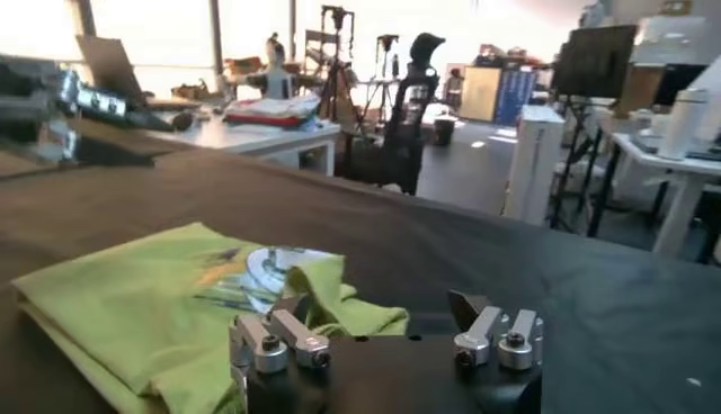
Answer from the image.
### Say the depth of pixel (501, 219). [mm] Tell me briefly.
The camera is separated from pixel (501, 219) by 581 millimeters.

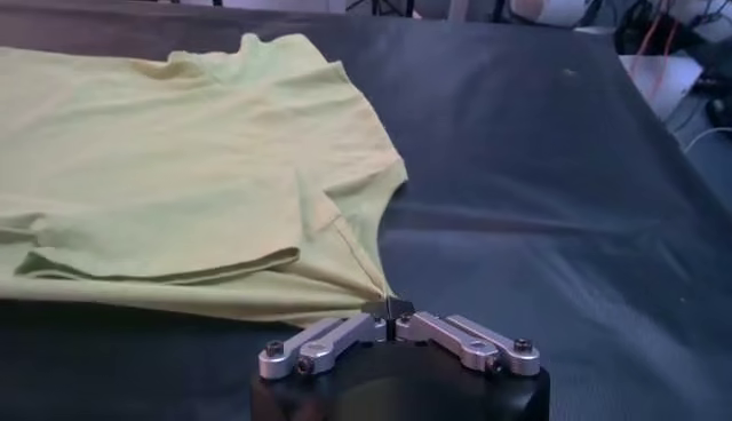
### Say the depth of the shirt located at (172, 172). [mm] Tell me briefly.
The camera is separated from the shirt located at (172, 172) by 335 millimeters.

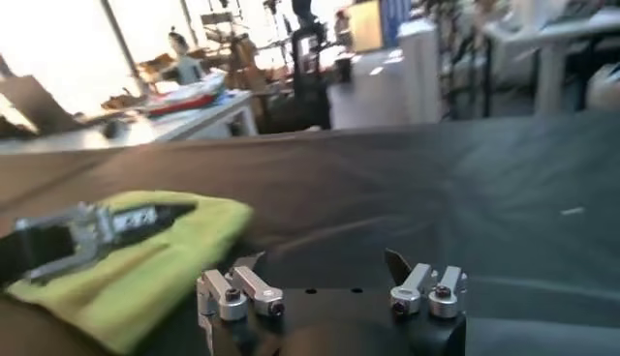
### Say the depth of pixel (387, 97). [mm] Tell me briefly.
The camera is separated from pixel (387, 97) by 3810 millimeters.

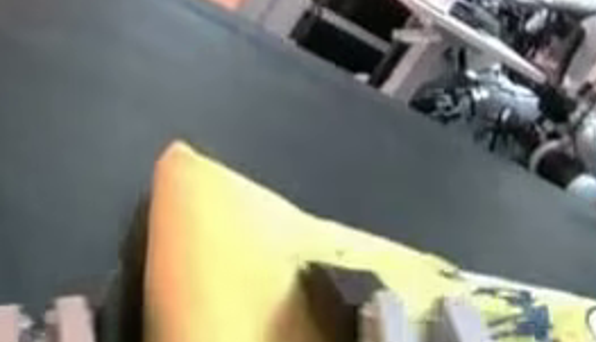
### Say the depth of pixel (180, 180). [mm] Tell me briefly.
The camera is separated from pixel (180, 180) by 265 millimeters.

